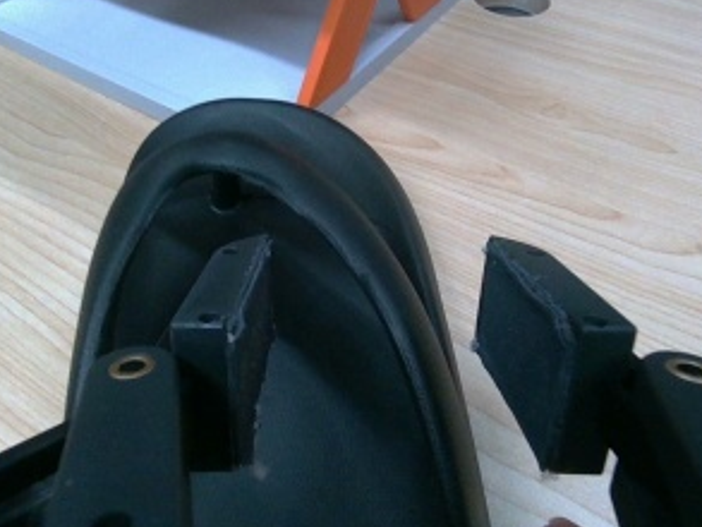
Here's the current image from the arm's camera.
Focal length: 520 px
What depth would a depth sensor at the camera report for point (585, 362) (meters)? Point (585, 362) lies at roughly 0.075 meters from the camera.
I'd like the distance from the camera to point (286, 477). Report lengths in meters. Point (286, 477) lies at roughly 0.136 meters from the camera.
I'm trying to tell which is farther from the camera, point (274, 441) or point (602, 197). Between point (274, 441) and point (602, 197), the object deeper in the scene is point (602, 197).
